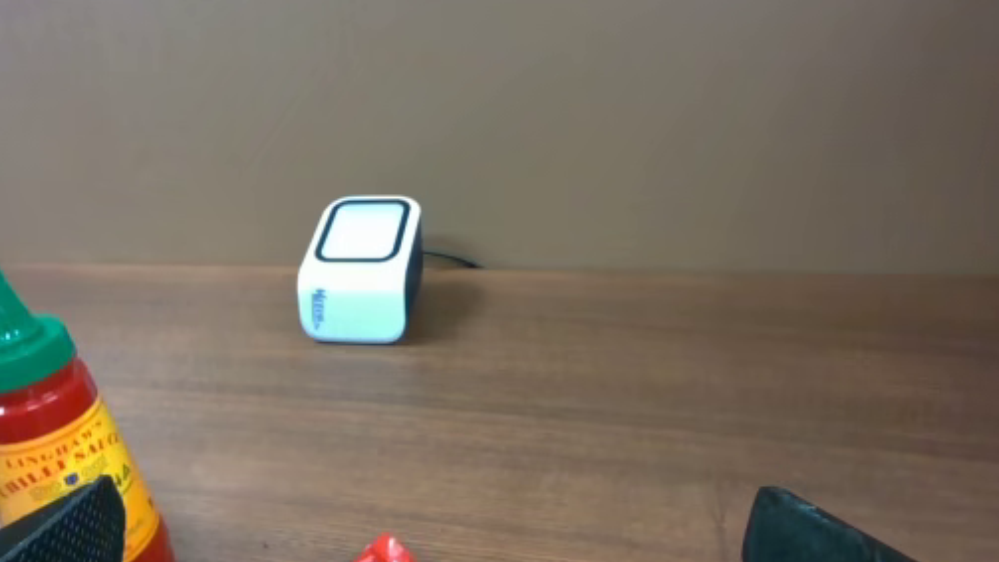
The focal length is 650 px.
Operator: Camera distance of the bottle near (46, 433)? Reply in plain English.
Robot: About 240mm from the camera.
Operator: What side-to-side motion aligns the claw with the bottle near (46, 433)? Reply in plain English.
Robot: That's 147mm to the left.
Operator: What is the projected distance from the fingertips to the small scanner along the approach direction? Reply in plain English.
Robot: Approx. 409mm.
Operator: Whether the small scanner is to the gripper's right. (Y/N)
Robot: N.
